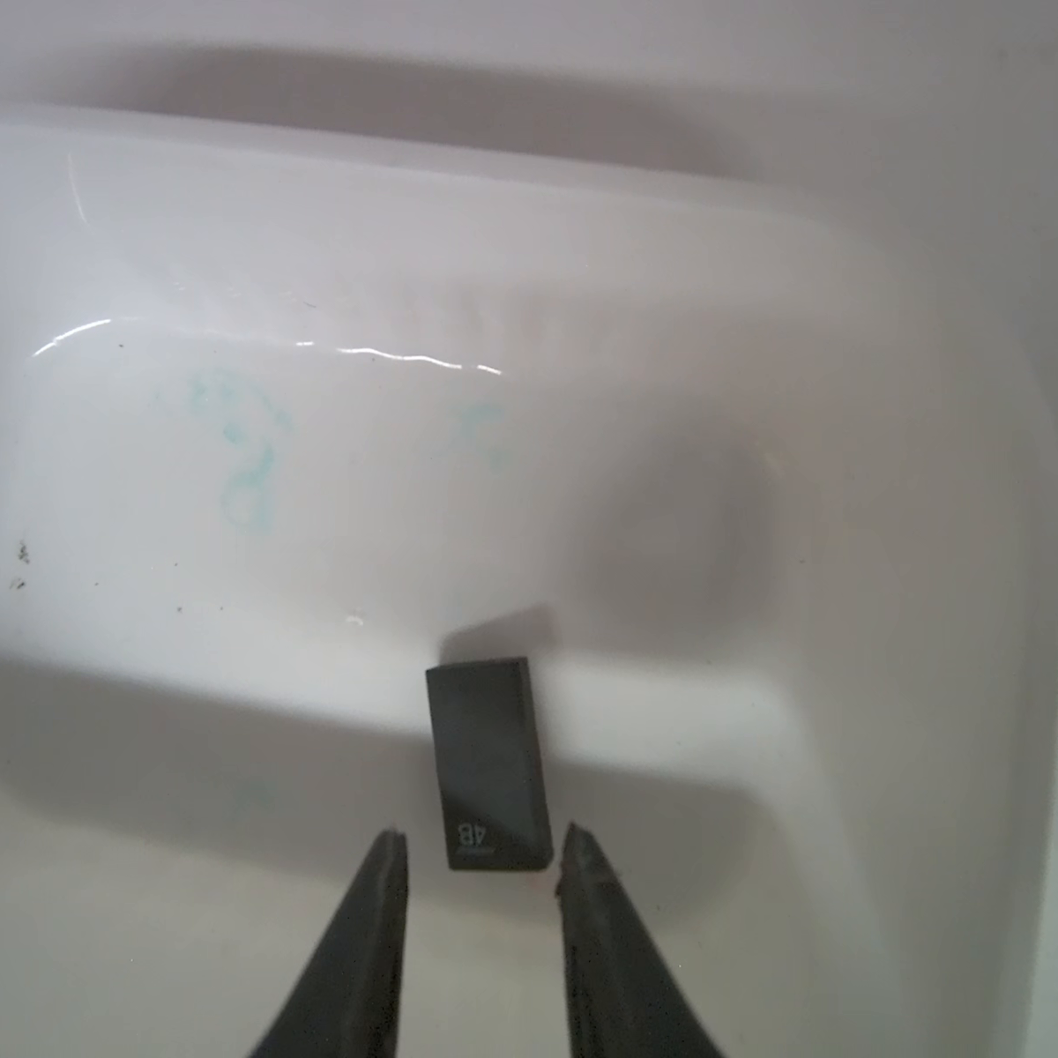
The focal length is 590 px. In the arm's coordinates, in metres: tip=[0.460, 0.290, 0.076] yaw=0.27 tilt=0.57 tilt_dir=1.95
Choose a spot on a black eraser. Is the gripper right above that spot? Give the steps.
Black eraser: at (479, 692)
Spot straight below the gripper: (496, 773)
Gap right in the picture: about -0.005 m
Gap up in the picture: about 0.017 m
Picture right, in the arm's axes = (cos(yaw), sin(yaw)) = (cos(0.27), sin(0.27)) = (0.964, 0.267)
Picture up, in the arm's axes = (-sin(yaw), cos(yaw)) = (-0.267, 0.964)
Move = gap right * picture right + gap up * picture up = -0.005 * (0.964, 0.267) + 0.017 * (-0.267, 0.964) = (-0.009, 0.015) m
Goal = tip + move = (0.460, 0.290) + (-0.009, 0.015) = (0.451, 0.305) m
Length of the move = sqrt((-0.009)^2 + 0.015^2) = 0.017 m
Lined up (within 0.02 m)? 0.017 < 0.02, so yes
